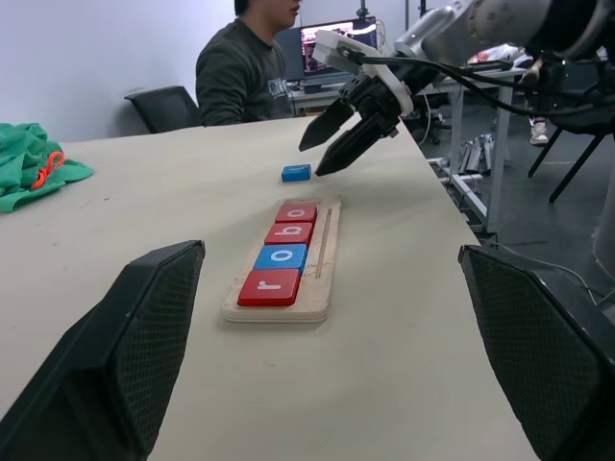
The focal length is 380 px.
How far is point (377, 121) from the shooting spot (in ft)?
1.142

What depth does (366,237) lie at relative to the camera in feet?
0.934

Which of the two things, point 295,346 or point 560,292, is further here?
point 295,346

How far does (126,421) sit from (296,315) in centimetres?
13.6

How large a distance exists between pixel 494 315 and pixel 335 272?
6.33 inches

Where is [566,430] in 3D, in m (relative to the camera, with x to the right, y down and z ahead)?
(0.043, 0.033, 0.062)

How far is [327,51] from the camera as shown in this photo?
13.59 inches

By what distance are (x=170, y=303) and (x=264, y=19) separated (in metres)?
1.134

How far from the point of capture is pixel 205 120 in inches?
41.34

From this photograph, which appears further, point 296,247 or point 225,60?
point 225,60

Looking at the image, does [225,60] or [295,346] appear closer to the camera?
[295,346]

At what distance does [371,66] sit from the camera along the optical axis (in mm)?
340

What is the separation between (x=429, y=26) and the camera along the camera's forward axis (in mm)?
344

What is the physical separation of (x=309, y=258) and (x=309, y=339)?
6.4 cm

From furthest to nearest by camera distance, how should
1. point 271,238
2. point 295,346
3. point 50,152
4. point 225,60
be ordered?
1. point 225,60
2. point 50,152
3. point 271,238
4. point 295,346

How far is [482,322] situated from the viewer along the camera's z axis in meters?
0.092

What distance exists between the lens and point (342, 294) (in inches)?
8.67

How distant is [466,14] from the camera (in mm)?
324

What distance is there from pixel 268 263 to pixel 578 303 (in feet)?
0.607

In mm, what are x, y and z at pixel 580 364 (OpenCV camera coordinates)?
(43, 21, 59)

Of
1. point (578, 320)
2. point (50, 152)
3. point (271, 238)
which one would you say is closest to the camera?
point (578, 320)

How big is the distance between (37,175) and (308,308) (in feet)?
1.581

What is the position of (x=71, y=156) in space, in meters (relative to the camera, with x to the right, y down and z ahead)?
(-0.442, -0.144, 0.702)
